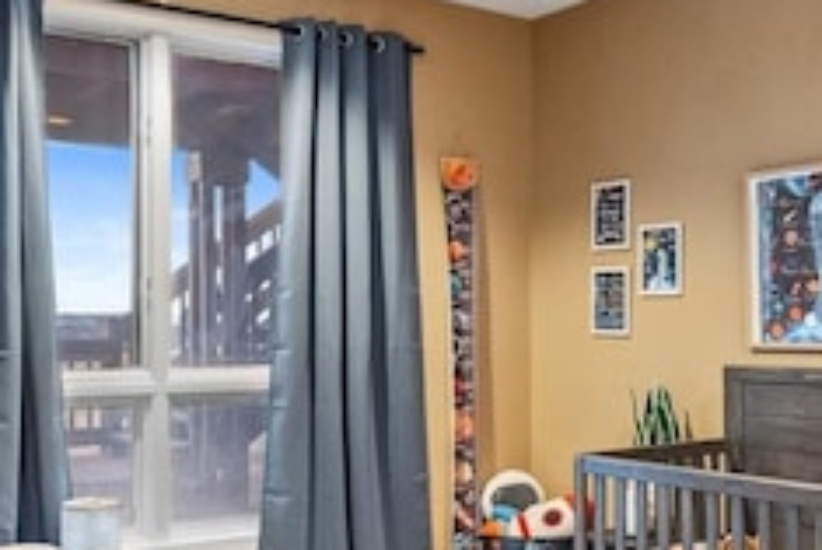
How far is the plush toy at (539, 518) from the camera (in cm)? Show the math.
Opposite edges: (506, 523), (575, 522)
Physical span ≈ 26.1 cm
Span in the image = √((575 - 506)² + (523 - 522)²) = 69 px
Focal length ≈ 1180 px
Depth = focal length · physical span / span in the image = 1180 · 26.1 / 69 = 446.3 cm
